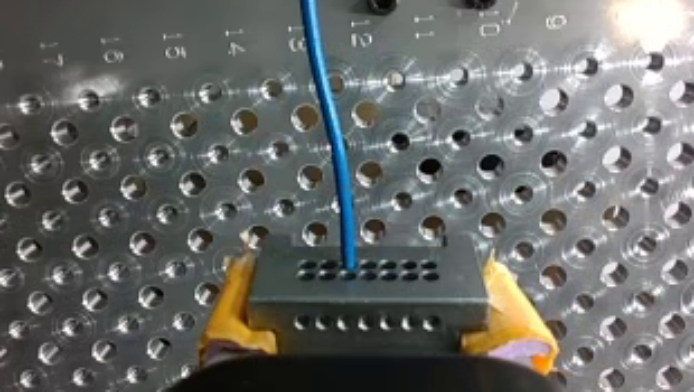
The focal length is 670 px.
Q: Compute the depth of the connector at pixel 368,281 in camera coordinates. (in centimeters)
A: ~12.8 centimeters
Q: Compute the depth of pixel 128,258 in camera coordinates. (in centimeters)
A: ~23.7 centimeters
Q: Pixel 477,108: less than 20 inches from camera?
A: yes
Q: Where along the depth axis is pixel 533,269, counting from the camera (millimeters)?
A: ~229 millimeters
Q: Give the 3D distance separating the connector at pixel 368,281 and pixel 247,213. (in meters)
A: ~0.109 meters
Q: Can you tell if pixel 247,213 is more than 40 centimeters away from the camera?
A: no
